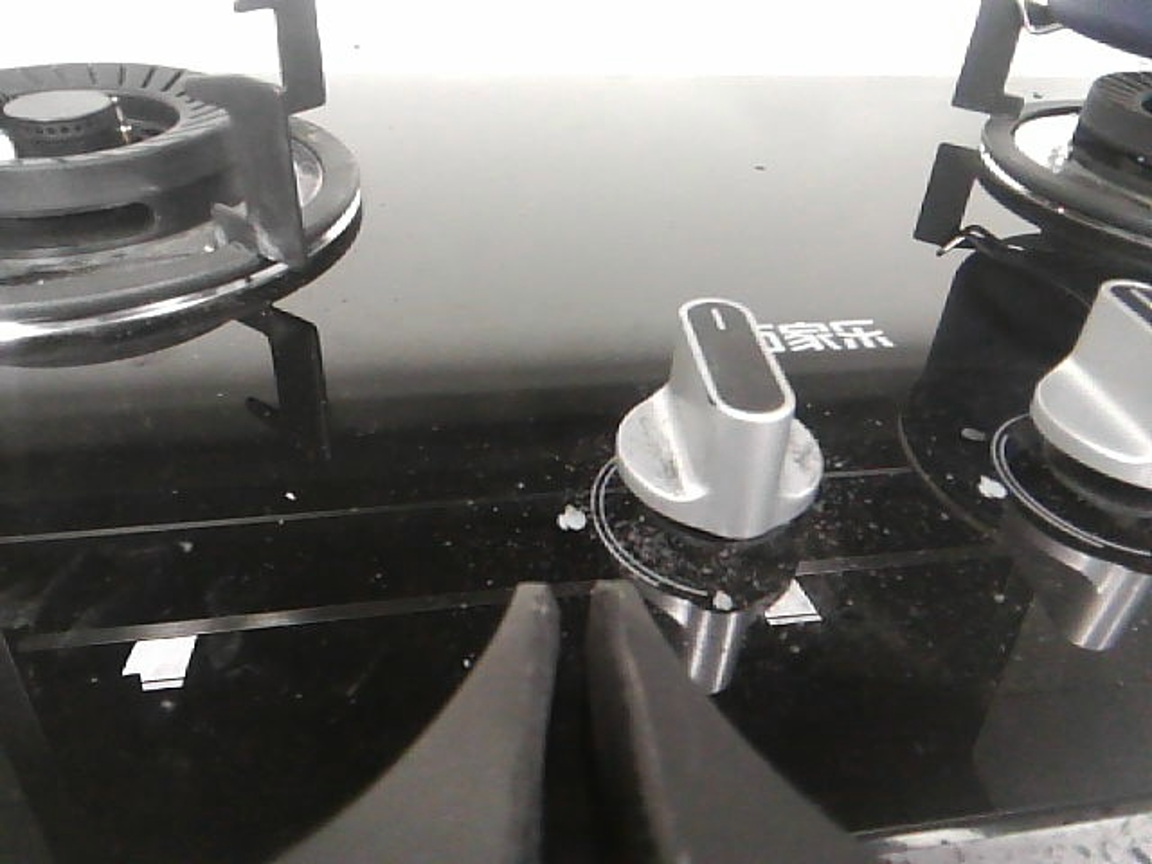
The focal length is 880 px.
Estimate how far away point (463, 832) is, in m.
0.063
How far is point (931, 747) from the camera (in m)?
0.156
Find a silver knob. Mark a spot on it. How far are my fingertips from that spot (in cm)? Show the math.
Where the fingertips would meet: pixel (573, 647), depth ≈ 11.6 cm
Silver knob: pixel (713, 450), depth ≈ 17.0 cm
Ahead = object depth − fingertip depth = 17.0 − 11.6 = 5.4 cm
Right of the fingertips ≈ 2.7 cm
Down from the fingertips ≈ -2.2 cm
Total distance = √(ahead² + right² + down²) = √(5.4² + 2.7² + (-2.2)²) = 6.4 cm
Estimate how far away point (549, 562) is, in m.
0.189
